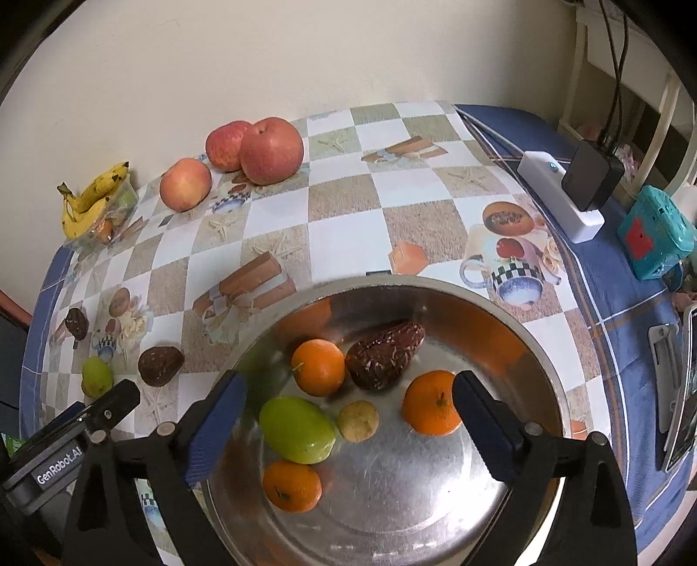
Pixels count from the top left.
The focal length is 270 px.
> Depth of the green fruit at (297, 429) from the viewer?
13.8 centimetres
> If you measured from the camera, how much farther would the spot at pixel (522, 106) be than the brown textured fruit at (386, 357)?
16.2 centimetres
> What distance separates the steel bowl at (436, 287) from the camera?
16.4 centimetres
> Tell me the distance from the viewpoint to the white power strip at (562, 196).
18.9 centimetres
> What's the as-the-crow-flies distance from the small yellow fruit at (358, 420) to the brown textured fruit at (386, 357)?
4.1 centimetres
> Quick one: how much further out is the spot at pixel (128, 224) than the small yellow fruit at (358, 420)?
19.2 centimetres
